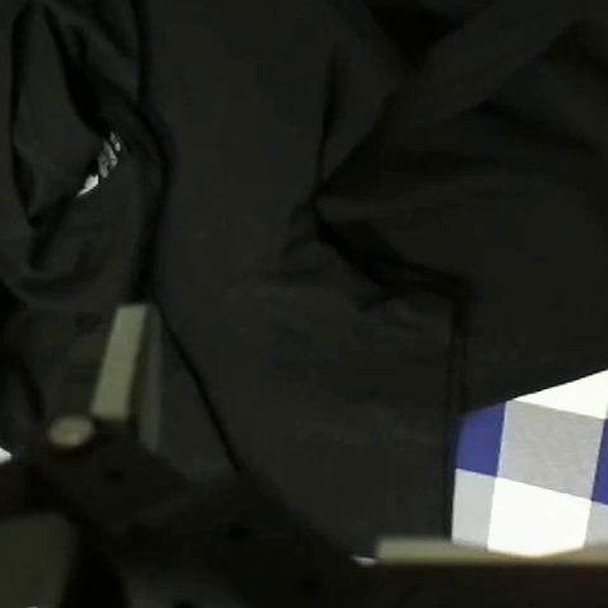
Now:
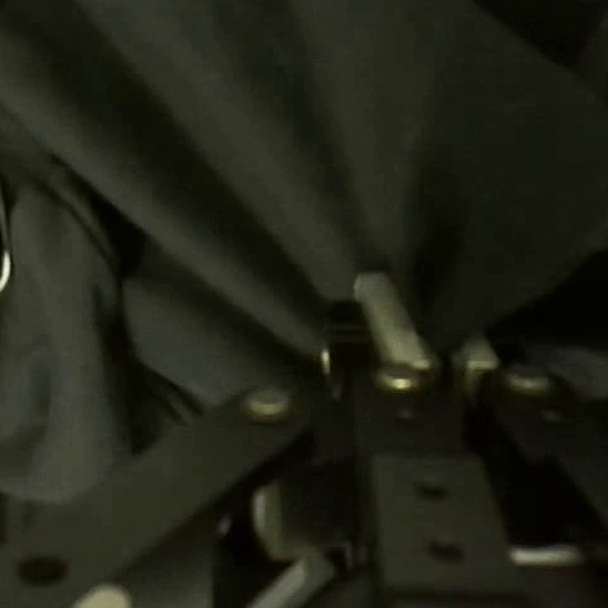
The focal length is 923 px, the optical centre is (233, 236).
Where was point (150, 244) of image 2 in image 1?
[162, 202]
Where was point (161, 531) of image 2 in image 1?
on the gripper
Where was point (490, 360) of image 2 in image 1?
on the gripper
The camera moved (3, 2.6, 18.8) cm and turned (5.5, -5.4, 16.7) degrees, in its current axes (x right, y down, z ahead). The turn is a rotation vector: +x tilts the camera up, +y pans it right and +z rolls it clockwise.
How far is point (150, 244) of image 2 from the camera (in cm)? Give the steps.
In image 1: (162, 202)
Lens distortion: small
Corrected for the turn = (162, 202) rotated by (-5.5, 5.4, -16.7) degrees = (254, 299)
Disparity in x = 254 - 150 = 104 px
Pixels from centre = 254 - 233 = 21 px
Depth = (focal length * move right - pixels from centre * move ahead) / disparity = (923 * 3 - 21 * 18.8) / 104 = (2769 - 394.8) / 104 = 2374.2 / 104 = 22.8 cm
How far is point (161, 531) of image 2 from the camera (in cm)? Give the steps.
In image 1: it moves with the camera, so can't triangulate
Estimated depth ~ 9.6 cm
